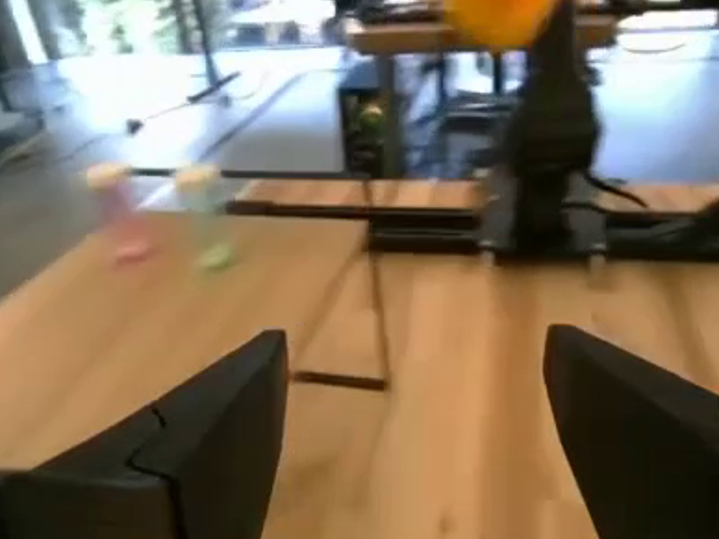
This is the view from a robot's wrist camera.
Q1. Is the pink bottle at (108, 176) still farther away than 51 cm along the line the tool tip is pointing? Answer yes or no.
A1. no

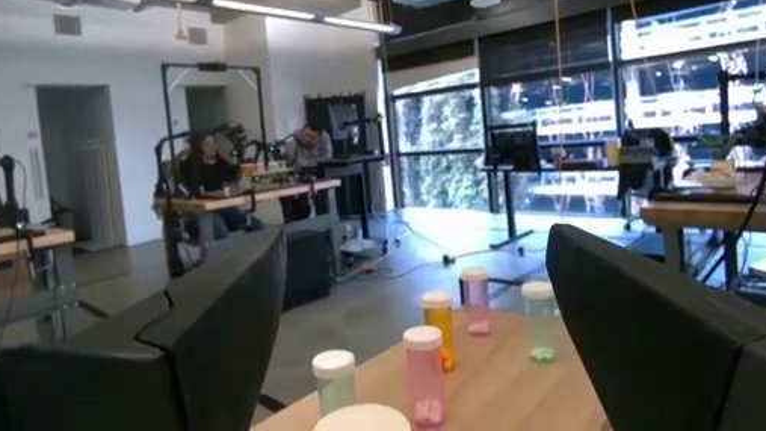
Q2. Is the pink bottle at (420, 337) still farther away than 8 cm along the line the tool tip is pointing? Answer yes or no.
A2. yes

